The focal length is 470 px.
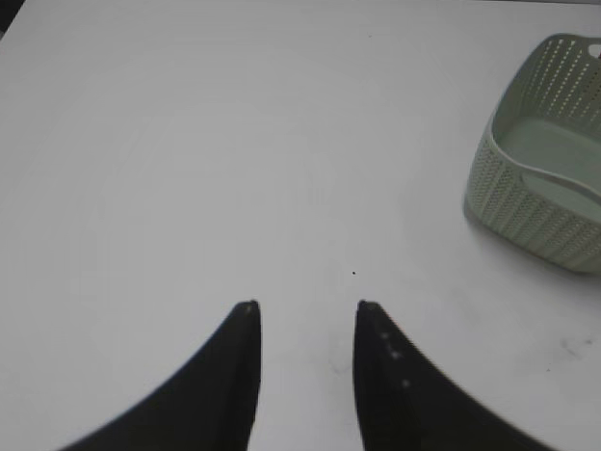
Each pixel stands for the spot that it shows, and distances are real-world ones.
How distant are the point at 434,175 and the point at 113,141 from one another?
11.66 inches

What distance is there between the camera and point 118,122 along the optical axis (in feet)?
1.484

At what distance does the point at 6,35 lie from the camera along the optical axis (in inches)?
20.73

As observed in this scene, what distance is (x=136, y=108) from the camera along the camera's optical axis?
0.465 meters

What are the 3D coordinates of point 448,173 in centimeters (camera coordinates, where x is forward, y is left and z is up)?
(42.7, -13.3, 4.6)

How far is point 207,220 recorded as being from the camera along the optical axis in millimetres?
389

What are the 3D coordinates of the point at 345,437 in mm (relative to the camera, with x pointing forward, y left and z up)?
(296, -27, -129)

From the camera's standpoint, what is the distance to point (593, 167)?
1.480 ft

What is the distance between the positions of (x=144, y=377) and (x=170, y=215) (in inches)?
5.18

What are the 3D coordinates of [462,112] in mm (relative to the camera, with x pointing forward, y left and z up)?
(479, -164, 115)

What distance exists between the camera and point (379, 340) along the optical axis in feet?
0.319

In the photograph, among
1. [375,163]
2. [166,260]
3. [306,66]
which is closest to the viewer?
[166,260]

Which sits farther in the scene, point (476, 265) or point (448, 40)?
point (448, 40)

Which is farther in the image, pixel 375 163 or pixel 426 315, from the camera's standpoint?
pixel 375 163

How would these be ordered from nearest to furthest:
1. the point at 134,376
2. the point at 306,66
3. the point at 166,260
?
the point at 134,376 < the point at 166,260 < the point at 306,66

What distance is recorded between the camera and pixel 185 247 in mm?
373

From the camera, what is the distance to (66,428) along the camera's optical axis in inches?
11.64

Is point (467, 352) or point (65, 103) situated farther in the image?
point (65, 103)

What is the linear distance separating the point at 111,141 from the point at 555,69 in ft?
1.354

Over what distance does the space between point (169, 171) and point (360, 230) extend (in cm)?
17.7

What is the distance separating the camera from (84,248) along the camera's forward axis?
1.213 ft

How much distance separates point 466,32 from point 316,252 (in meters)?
0.366

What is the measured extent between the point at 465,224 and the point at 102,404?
11.76 inches
